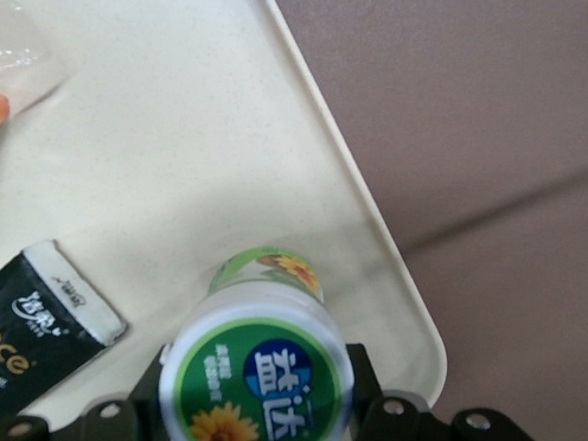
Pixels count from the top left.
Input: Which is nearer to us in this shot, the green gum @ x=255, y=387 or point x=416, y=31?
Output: green gum @ x=255, y=387
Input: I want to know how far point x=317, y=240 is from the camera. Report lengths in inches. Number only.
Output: 8.2
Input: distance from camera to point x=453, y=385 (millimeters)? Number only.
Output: 223
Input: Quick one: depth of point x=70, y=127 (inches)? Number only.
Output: 7.9
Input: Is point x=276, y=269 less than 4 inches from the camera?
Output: nope
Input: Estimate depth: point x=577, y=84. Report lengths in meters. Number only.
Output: 0.193
